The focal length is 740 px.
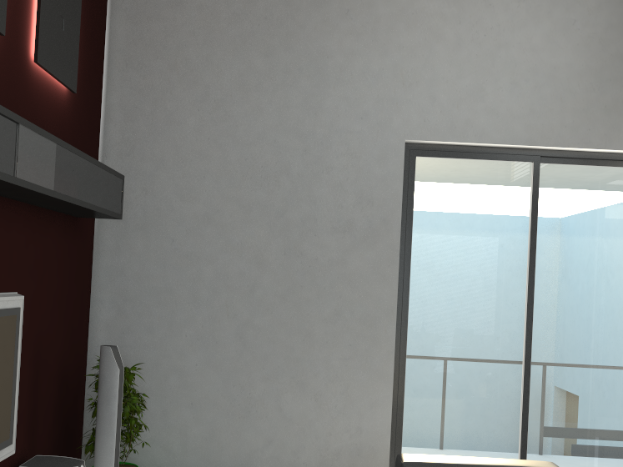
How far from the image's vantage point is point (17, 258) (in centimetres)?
401

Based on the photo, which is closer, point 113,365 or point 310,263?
point 113,365

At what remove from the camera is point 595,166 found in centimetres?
560

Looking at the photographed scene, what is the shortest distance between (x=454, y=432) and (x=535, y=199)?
1829 mm

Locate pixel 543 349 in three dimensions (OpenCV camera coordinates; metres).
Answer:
(1.73, 0.87, 5.51)

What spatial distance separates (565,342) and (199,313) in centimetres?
273

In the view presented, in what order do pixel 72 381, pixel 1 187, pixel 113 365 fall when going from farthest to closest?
pixel 72 381
pixel 113 365
pixel 1 187

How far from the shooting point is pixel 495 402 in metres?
5.46

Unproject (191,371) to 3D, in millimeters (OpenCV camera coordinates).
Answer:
(-880, 1012, 5366)

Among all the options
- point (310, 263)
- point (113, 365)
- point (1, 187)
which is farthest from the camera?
point (310, 263)

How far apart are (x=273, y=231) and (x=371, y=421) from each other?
1.56 m

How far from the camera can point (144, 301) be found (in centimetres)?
540

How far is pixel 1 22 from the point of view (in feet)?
11.8

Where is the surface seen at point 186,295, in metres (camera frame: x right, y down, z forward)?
(-0.92, 0.46, 5.40)

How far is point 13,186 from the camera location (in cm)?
328

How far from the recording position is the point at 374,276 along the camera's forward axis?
5.41 meters

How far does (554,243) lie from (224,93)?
8.84 feet

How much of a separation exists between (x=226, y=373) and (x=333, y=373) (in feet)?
2.56

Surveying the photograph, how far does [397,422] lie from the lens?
5.44 metres

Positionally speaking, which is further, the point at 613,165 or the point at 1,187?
the point at 613,165

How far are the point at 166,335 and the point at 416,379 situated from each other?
1.88 meters

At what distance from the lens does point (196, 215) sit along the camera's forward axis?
544 cm

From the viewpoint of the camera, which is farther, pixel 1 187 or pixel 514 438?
pixel 514 438
